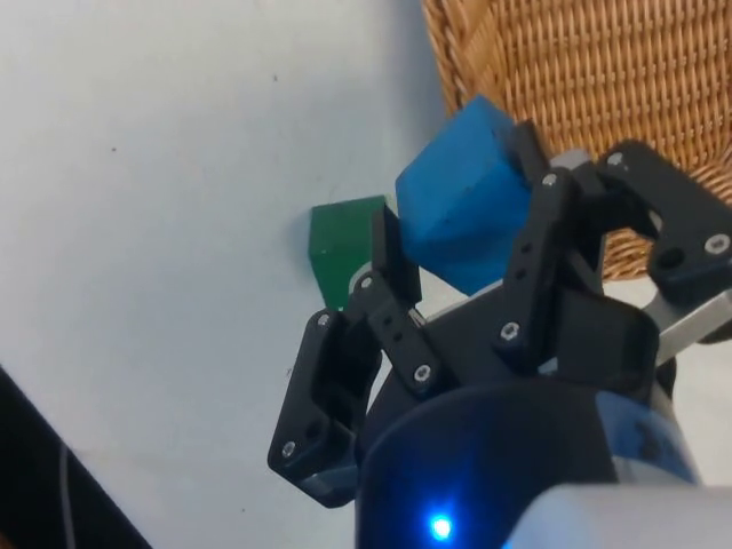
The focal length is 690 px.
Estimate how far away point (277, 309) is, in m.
0.526
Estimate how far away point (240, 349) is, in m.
0.555
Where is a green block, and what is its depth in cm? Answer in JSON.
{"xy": [339, 251], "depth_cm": 42.7}
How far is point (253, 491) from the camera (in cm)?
68.5
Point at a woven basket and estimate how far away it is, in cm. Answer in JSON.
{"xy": [603, 71], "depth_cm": 38.9}
